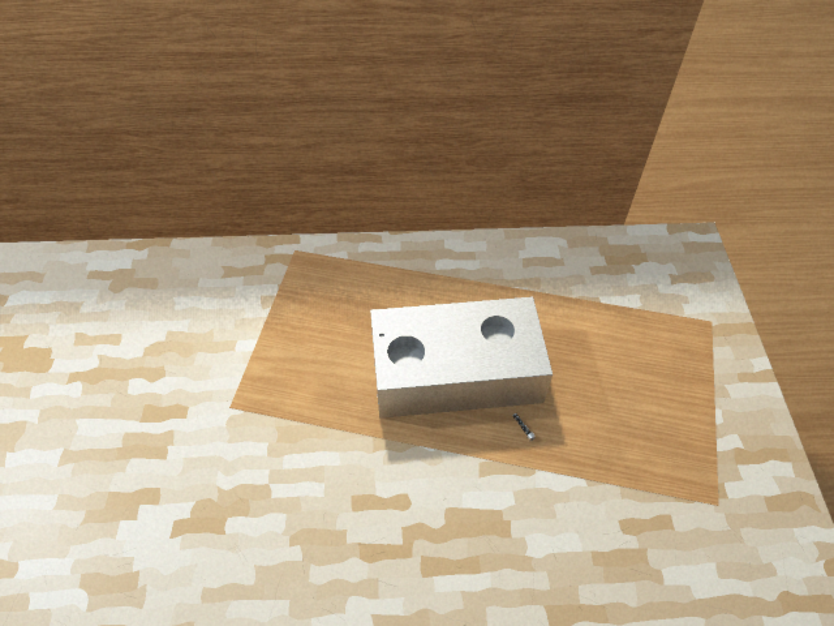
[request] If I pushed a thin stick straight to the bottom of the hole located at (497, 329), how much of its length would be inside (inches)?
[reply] approximately 0.7 inches
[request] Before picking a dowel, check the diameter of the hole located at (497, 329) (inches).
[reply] approximately 1.5 inches
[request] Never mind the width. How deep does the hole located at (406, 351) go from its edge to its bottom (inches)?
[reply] approximately 0.8 inches
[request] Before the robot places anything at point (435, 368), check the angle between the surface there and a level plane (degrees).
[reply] approximately 0 deg
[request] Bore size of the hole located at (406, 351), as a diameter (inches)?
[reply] approximately 1.7 inches
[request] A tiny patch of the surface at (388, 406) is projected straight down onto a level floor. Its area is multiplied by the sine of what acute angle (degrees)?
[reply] approximately 0 deg
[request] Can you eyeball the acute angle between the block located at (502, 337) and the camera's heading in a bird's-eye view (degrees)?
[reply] approximately 83 deg
